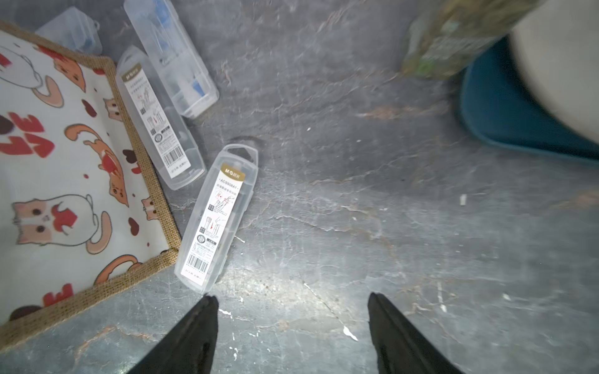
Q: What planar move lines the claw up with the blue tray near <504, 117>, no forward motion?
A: right 16.5 centimetres, up 5.9 centimetres
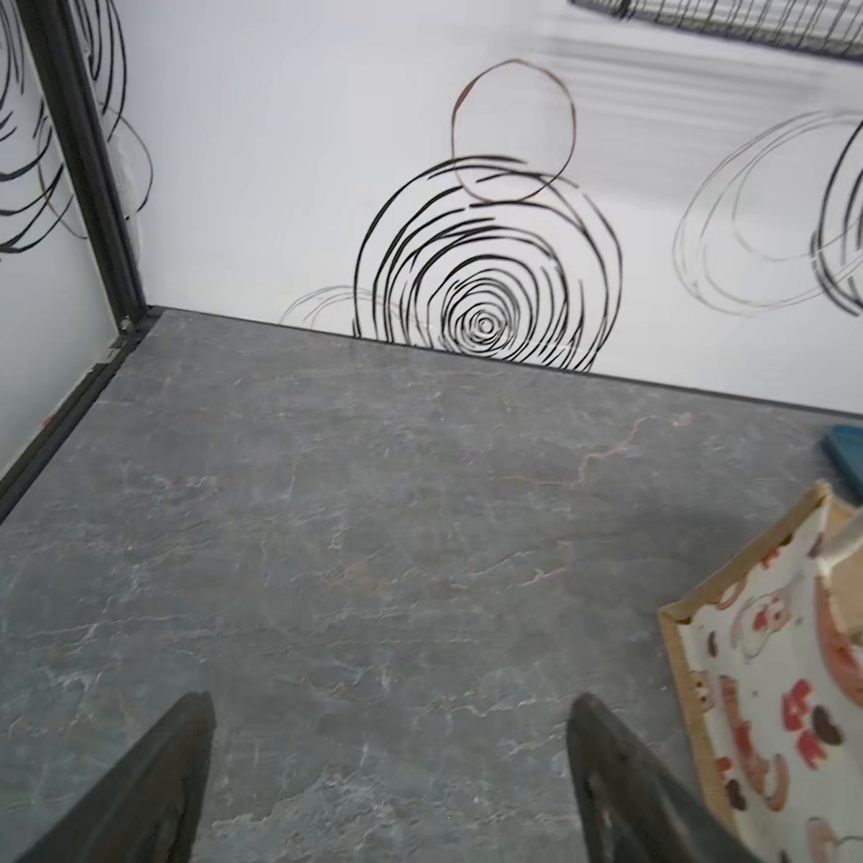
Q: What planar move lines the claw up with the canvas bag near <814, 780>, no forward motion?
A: right 18.9 centimetres, down 13.7 centimetres
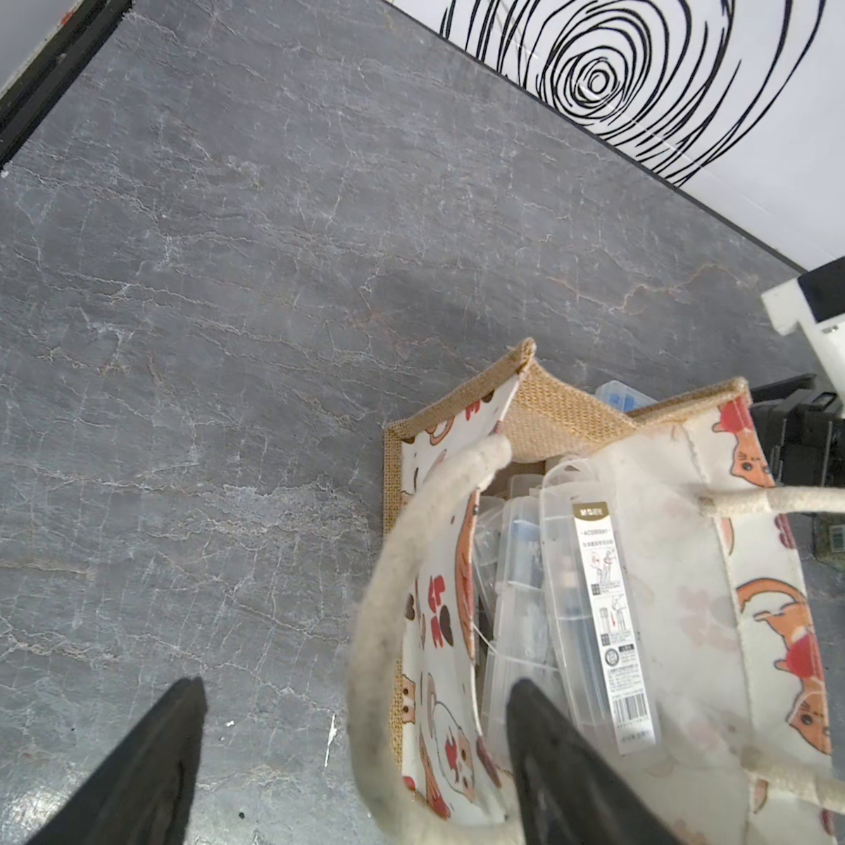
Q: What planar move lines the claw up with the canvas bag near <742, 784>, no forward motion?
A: right 17.7 centimetres, down 14.6 centimetres
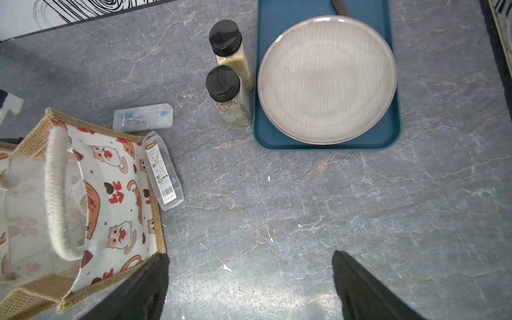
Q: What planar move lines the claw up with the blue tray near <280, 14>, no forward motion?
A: right 5.1 centimetres, up 16.6 centimetres
